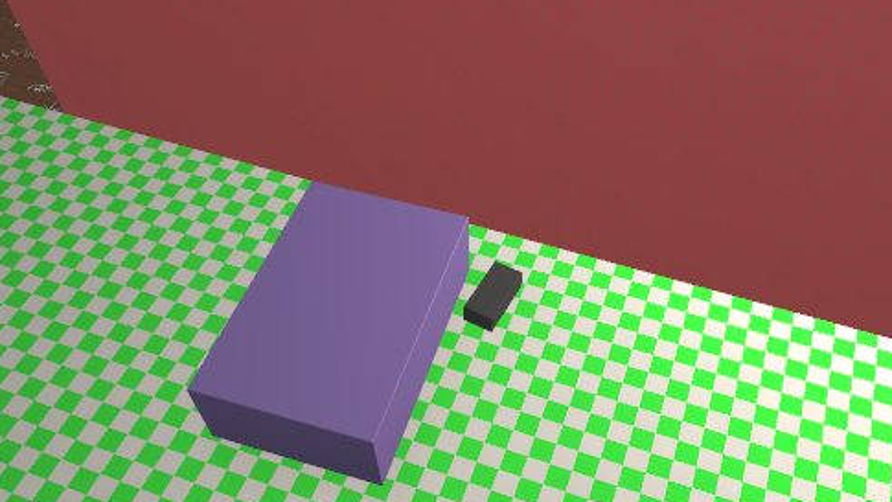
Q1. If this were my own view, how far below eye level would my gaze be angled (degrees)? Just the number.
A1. 50

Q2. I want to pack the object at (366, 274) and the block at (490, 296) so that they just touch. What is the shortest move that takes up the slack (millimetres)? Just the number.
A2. 14

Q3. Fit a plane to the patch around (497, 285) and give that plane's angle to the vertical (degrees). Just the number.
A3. 89

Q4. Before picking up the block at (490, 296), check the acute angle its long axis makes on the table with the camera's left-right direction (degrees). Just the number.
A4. 60

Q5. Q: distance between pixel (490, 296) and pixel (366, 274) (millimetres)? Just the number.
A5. 133

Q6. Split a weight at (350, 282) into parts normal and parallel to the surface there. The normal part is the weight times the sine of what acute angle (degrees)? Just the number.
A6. 90

